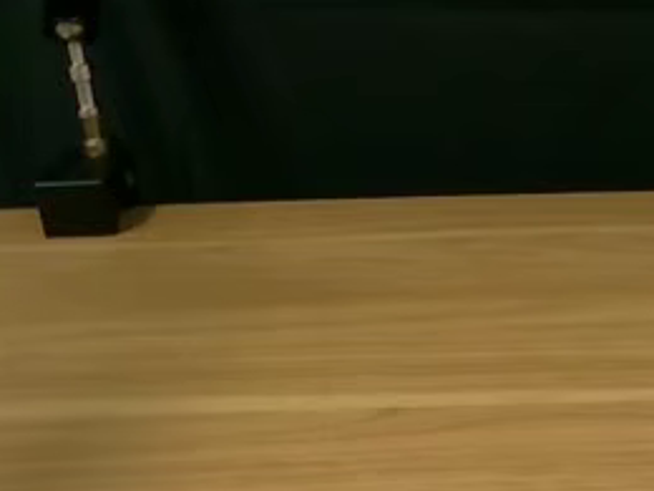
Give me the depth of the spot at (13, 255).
23.3 inches, roughly.
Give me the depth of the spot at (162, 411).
16.7 inches, roughly.
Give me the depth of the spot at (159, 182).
30.1 inches, roughly.
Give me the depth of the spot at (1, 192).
30.5 inches, roughly.
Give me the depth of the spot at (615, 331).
17.9 inches, roughly.
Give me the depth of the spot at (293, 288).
20.6 inches, roughly.
